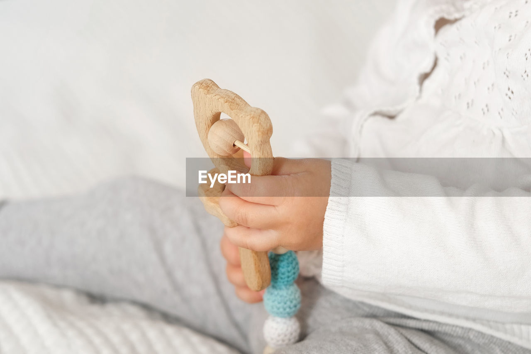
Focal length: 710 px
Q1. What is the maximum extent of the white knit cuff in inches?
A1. 2.5 inches

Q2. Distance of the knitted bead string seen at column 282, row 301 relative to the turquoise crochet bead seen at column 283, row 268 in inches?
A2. 0.8 inches

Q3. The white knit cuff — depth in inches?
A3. 13.9 inches

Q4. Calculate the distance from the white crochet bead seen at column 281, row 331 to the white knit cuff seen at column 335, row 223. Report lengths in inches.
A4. 3.3 inches

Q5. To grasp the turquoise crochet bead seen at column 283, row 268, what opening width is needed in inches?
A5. 0.8 inches

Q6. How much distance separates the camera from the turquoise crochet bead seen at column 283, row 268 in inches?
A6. 15.4 inches

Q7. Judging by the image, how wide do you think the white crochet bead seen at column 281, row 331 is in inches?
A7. 0.8 inches

